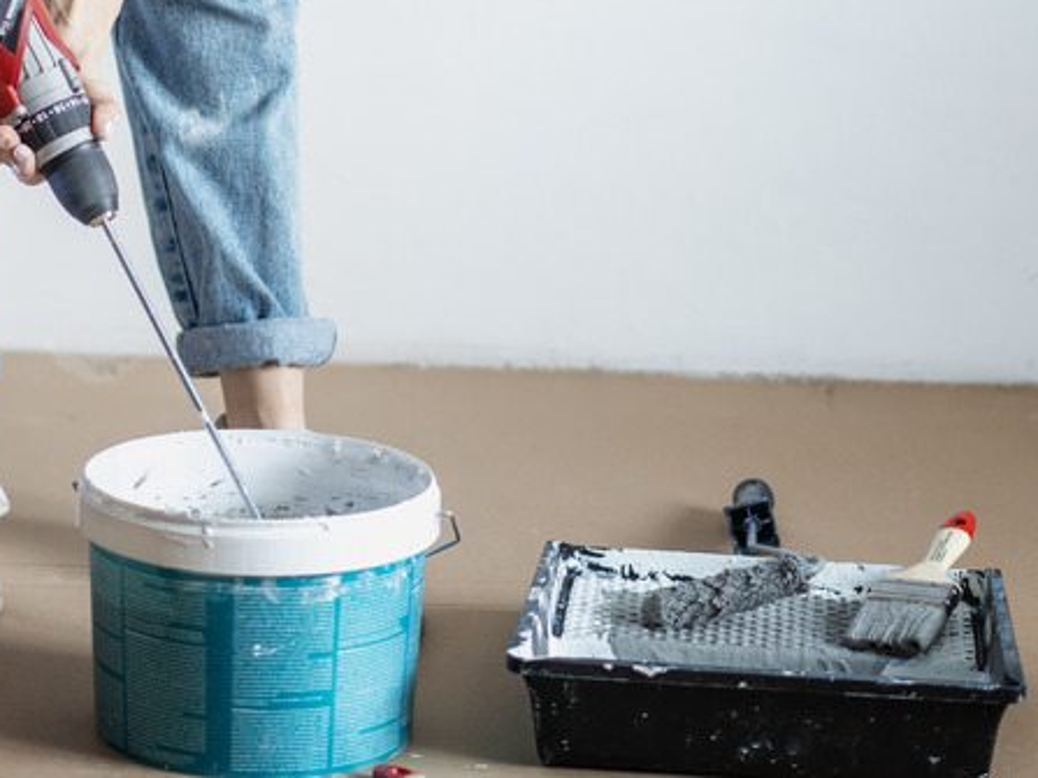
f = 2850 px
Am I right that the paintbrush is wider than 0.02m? yes
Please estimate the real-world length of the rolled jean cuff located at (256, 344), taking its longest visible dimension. 0.12m
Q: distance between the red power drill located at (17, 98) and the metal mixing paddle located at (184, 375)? 0.24m
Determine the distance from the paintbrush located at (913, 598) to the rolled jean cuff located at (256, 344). 0.54m
